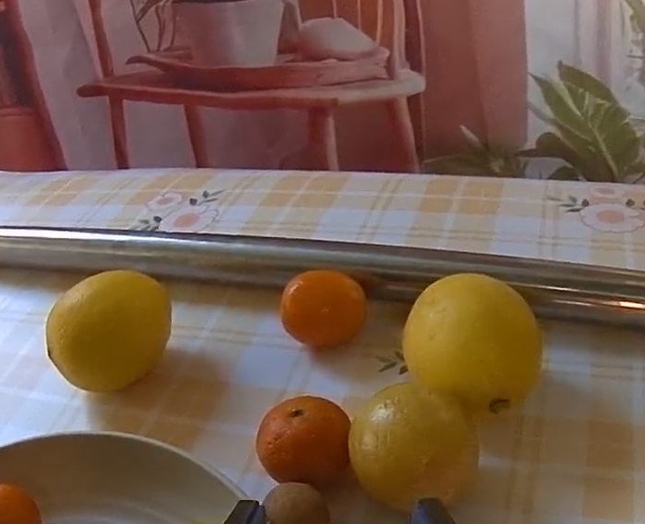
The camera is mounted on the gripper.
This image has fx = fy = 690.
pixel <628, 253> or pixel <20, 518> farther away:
Pixel <628, 253>.
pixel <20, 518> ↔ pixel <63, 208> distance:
32.2 centimetres.
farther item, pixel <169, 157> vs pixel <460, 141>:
Pixel <169, 157>.
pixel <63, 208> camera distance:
50.7 centimetres.
